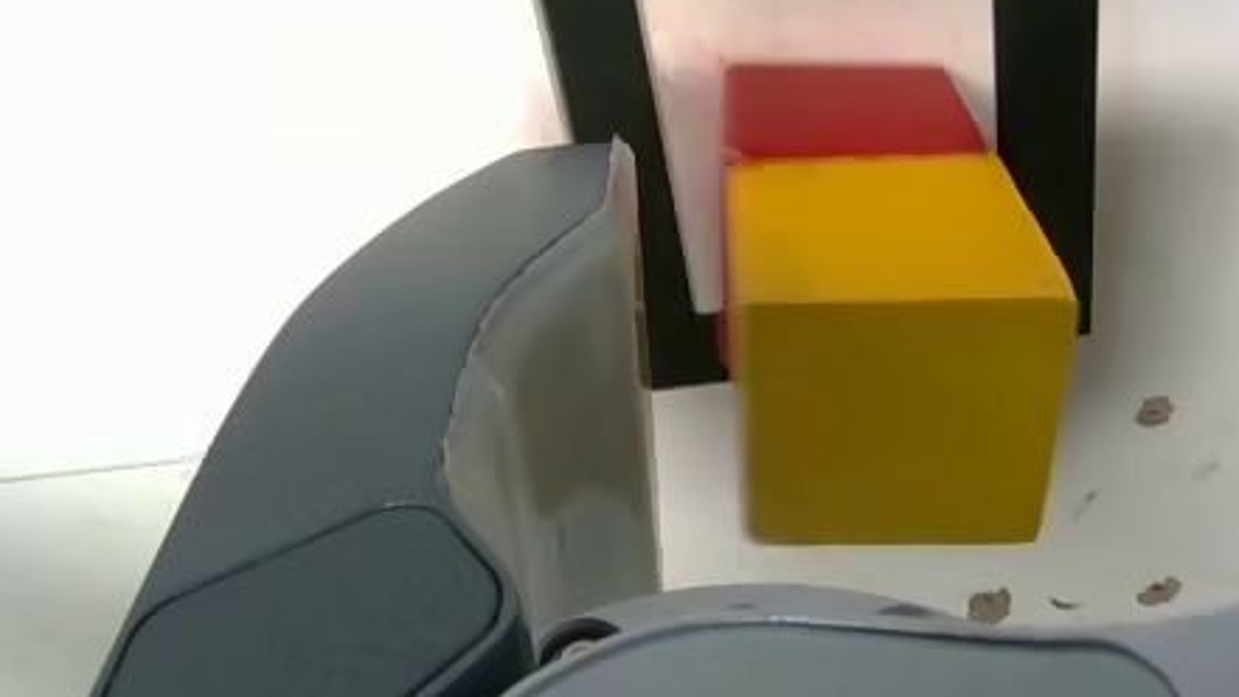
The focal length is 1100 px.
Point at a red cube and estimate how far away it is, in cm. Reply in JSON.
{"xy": [847, 111], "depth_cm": 18.2}
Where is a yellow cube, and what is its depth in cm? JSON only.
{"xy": [894, 341], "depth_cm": 13.5}
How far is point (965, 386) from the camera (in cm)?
13.7
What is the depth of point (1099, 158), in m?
0.21
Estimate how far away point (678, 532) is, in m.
0.26
